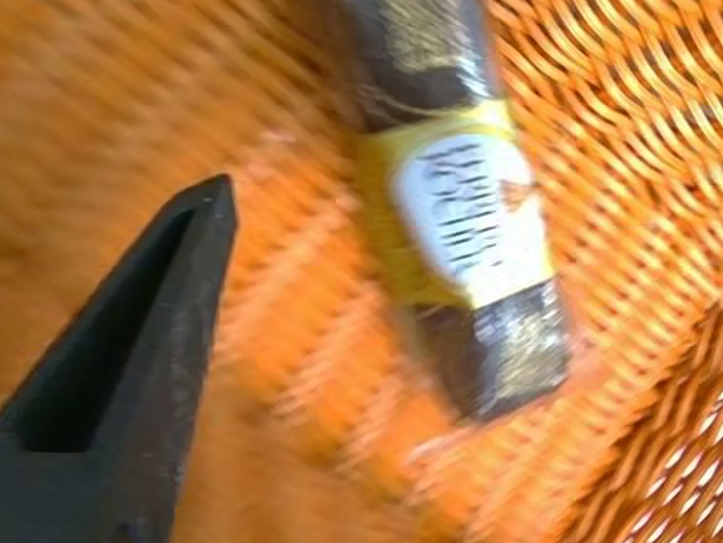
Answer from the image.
Which is further off, the spot at (693, 478) or the spot at (608, 35)? spot at (693, 478)
Give an estimate of the distance between the spot at (608, 35) and the spot at (252, 413). Use inches. No need to be exact. Digits only. 5
Find the distance between the spot at (693, 478) and the spot at (236, 418). Use inches. No need to be exact. Digits only. 5
Does the spot at (236, 418) or the spot at (629, 133) sit farther from the camera? spot at (629, 133)
What's the z-distance of the spot at (317, 324) from the camera in inches? No need to be exact. Digits only. 8
how far away is the spot at (72, 121) from the camera in this shot
Use inches. No need to be exact. Digits only. 7
Distance of the spot at (252, 413) from the lens in inches? No need to be exact. Digits only. 8
